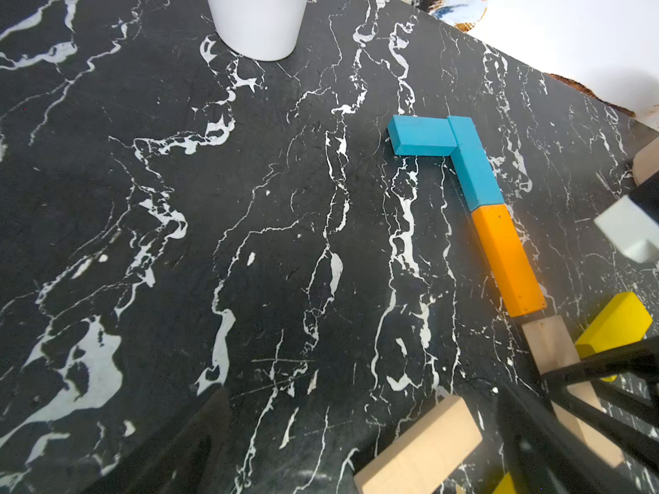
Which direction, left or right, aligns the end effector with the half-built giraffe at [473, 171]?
Right.

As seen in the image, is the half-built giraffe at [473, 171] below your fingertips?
No.

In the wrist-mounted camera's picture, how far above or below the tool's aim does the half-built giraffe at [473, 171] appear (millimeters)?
Up by 28 millimetres.

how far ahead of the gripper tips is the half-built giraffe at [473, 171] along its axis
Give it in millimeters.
180 millimetres.

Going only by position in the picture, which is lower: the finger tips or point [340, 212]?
The finger tips.

